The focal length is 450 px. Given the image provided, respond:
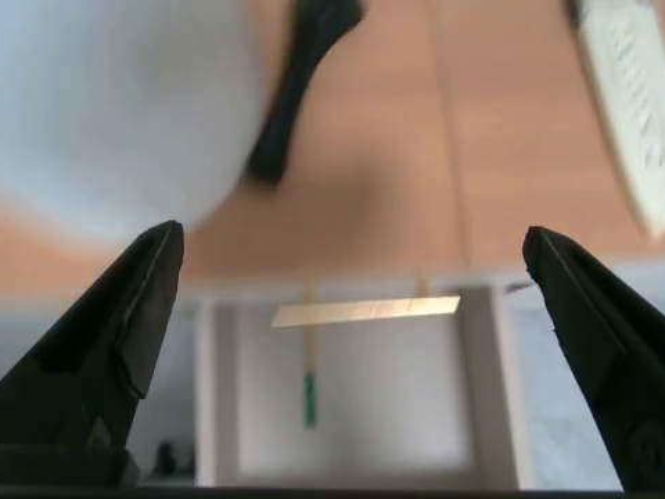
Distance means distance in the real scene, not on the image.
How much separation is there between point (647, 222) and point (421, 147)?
5.23 inches

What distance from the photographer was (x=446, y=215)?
25.9cm

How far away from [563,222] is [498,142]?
0.060 meters

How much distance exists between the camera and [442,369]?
0.616 meters

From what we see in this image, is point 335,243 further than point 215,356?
No

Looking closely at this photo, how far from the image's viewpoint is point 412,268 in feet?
0.820

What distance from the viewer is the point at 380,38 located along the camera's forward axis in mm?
288

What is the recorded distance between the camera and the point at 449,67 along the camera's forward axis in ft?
0.932

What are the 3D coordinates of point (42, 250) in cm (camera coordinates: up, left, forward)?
(0.0, 16.1, 24.7)

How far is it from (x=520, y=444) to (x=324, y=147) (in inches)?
15.73

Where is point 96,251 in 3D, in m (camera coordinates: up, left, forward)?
(-0.001, 0.133, 0.251)

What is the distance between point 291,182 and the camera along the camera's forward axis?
0.259m

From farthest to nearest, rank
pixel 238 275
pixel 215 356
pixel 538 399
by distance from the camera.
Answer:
1. pixel 538 399
2. pixel 215 356
3. pixel 238 275

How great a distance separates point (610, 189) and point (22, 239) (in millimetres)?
337

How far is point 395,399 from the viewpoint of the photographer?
2.000ft

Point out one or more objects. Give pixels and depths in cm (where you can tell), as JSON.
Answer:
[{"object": "white knife blade", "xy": [639, 96], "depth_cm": 27.4}, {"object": "black handle", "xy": [297, 90], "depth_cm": 27.1}, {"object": "holder", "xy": [63, 112]}]

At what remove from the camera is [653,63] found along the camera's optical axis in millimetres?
285

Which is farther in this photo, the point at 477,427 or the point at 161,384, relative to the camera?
the point at 161,384
